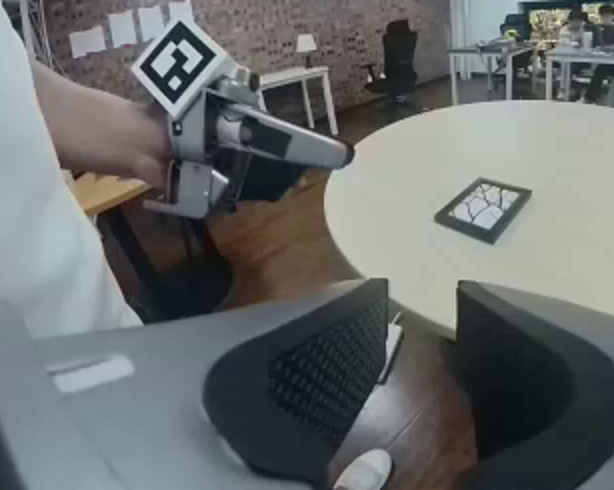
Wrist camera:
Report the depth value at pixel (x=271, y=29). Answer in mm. 2552 millimetres
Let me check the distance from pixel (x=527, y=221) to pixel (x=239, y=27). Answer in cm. 296.2 centimetres
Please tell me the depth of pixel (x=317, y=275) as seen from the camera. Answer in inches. 57.0 inches
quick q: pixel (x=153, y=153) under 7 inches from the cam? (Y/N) N
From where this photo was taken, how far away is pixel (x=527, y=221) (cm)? 36.6 centimetres
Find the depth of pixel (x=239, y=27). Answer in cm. 241.6 centimetres
